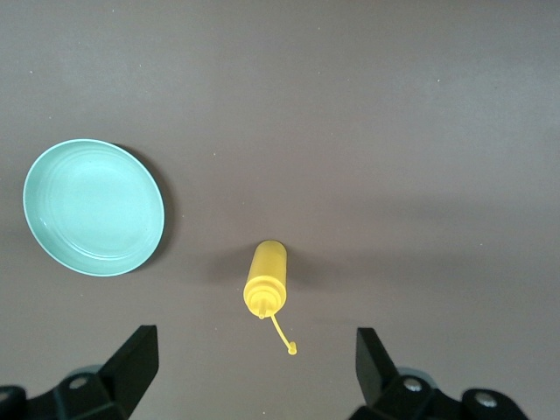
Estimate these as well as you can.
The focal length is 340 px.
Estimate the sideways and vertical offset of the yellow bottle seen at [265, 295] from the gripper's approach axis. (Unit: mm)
5 millimeters left, 54 millimeters down
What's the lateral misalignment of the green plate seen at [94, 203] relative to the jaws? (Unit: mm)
260 millimeters left
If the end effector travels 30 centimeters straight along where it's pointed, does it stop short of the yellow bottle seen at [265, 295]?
Nope
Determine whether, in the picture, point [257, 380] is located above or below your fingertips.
Below
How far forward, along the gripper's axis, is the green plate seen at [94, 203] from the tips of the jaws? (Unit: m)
Roughly 0.335 meters
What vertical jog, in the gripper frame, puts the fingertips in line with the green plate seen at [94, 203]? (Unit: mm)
33 millimeters up
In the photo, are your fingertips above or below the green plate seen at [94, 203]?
Below
